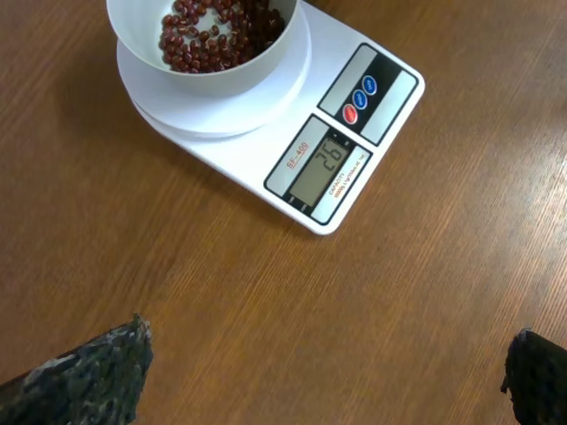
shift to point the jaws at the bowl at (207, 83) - Left by 0.081 m; up by 0.039 m
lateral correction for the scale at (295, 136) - Left
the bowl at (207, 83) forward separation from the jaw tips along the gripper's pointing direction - 0.185 m
